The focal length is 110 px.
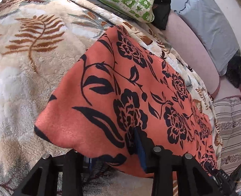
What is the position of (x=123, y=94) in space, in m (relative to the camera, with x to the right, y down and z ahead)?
(0.004, -0.003, 0.115)

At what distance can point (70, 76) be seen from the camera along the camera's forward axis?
0.077 m

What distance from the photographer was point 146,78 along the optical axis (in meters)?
0.162

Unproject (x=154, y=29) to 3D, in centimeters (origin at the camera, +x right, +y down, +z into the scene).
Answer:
(16.3, -32.8, 42.1)

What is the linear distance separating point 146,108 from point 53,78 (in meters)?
0.123

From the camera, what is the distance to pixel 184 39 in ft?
1.445

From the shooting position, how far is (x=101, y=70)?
0.314ft

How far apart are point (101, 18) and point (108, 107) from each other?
297mm

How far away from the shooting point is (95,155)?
0.204 feet

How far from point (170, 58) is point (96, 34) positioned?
36.2 centimetres

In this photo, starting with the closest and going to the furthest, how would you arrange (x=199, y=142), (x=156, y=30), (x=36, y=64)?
(x=36, y=64) → (x=199, y=142) → (x=156, y=30)

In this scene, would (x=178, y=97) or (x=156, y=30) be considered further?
(x=156, y=30)

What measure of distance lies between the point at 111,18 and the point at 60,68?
234mm

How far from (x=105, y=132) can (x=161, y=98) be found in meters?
0.125

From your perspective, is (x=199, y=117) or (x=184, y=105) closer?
(x=184, y=105)

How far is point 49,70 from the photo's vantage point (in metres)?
0.111

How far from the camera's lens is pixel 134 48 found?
178mm

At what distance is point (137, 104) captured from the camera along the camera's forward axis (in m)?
0.128

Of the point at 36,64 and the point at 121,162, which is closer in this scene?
the point at 121,162

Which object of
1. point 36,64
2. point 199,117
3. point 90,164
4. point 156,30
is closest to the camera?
point 90,164

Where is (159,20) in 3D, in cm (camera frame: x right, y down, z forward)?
(18.5, -36.6, 38.8)

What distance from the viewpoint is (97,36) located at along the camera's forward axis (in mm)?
201

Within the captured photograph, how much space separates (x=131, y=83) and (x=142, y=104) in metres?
0.029
